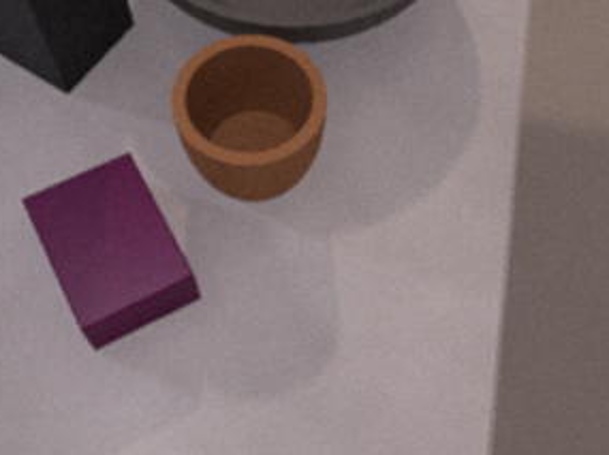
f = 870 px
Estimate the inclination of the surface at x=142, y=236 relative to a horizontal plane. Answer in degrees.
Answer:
0°
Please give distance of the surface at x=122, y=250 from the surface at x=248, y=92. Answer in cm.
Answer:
7.7 centimetres
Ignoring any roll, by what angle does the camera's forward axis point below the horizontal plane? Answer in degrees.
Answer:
65°
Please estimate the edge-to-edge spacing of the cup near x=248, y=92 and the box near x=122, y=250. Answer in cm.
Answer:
1.6 centimetres
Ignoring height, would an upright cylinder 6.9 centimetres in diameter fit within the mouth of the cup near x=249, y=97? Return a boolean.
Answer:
false
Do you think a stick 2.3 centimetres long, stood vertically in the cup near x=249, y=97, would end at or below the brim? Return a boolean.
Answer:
true
